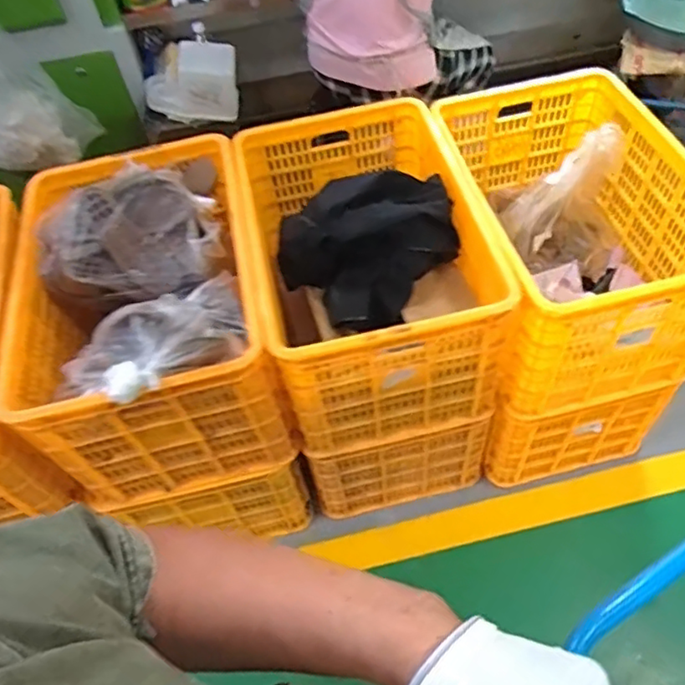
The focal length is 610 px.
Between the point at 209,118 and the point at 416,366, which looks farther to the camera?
the point at 209,118

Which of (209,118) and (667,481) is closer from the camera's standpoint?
(667,481)

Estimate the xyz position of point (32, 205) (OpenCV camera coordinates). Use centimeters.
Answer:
(-66.4, -29.5, 132.1)

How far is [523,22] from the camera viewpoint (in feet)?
6.70

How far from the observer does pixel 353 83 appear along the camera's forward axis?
1.60 m

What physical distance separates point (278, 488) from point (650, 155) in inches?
41.23

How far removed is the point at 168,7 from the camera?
1780 millimetres

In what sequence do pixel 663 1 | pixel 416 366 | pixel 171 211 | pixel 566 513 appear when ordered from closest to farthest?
pixel 416 366 < pixel 171 211 < pixel 566 513 < pixel 663 1

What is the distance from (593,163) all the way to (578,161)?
30 millimetres

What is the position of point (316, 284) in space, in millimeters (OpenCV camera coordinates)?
(-51, -115, 1216)

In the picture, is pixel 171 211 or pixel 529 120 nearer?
pixel 171 211

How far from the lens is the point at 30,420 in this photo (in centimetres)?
98.0

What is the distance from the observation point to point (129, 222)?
1.23m

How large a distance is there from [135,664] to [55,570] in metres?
0.09

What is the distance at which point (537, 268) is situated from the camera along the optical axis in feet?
4.55

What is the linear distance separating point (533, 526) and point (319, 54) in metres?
1.34

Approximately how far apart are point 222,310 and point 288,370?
0.20 meters

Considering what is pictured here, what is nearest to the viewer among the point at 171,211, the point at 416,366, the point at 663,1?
the point at 416,366

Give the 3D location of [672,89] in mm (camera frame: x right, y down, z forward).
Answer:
(1139, -870, 2048)

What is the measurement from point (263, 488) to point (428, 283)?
0.57 metres

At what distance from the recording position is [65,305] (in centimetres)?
130.2

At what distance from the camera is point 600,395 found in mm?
1258

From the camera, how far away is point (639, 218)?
1339mm
